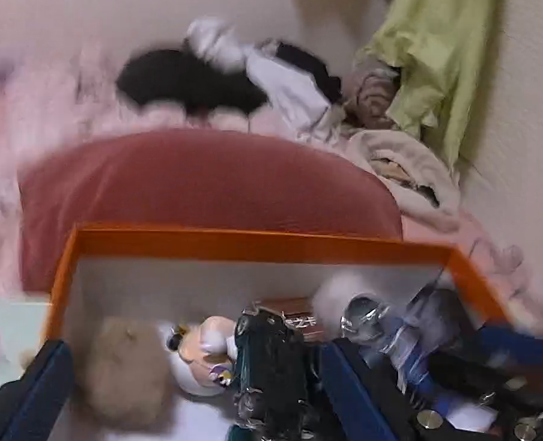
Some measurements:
depth order the point at (125, 46) vs the point at (312, 195) - farther	The point at (125, 46)
measured depth of the point at (174, 345)	0.177 metres
the point at (492, 371) distance to camera	0.120 metres
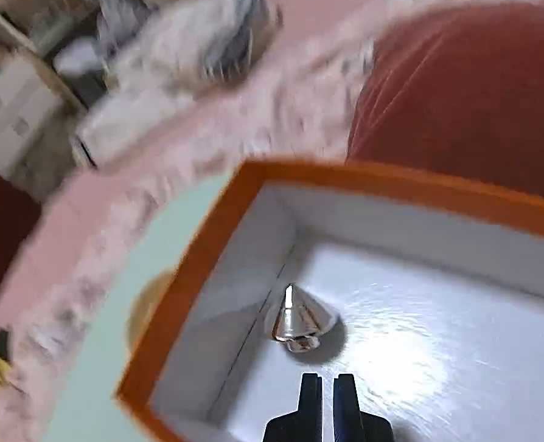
depth order the point at (131, 168) vs the point at (49, 92) - farther	The point at (49, 92)
measured depth of the point at (330, 283)	0.190 metres
the point at (125, 37) distance to camera	1.395 metres
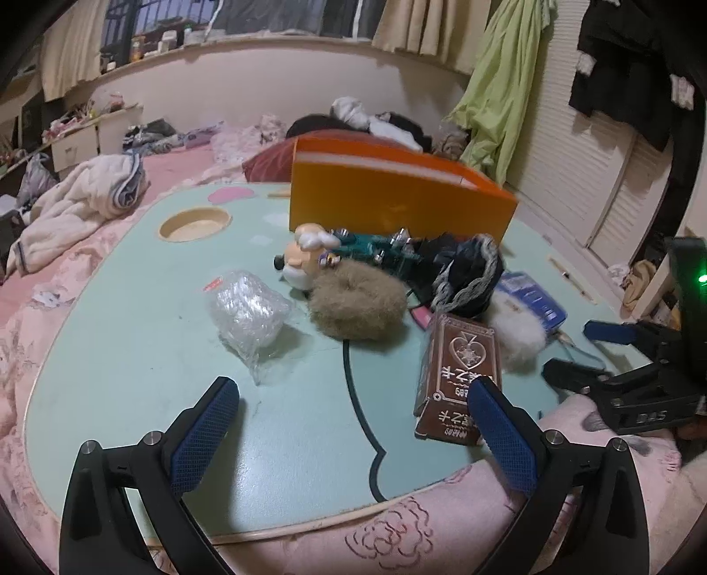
depth order the point at (260, 464) vs the point at (136, 254) - farther	The point at (136, 254)
measured depth of the point at (414, 311)	0.184 metres
the point at (229, 112) distance to camera	1.115 metres
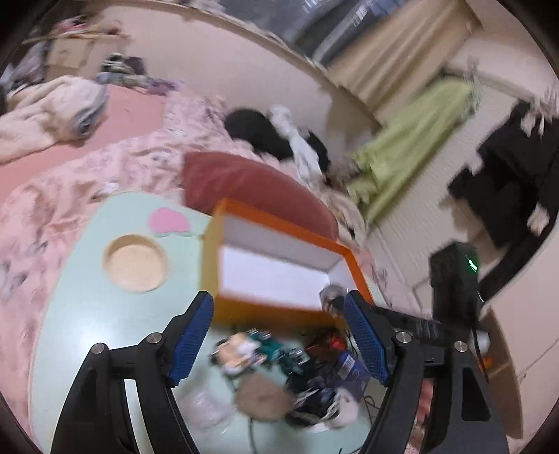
depth order the point at (318, 195) vs the point at (344, 272) - farther	The point at (318, 195)
measured depth of the point at (176, 344)	0.066 metres
the point at (326, 98) distance to camera	1.203 metres
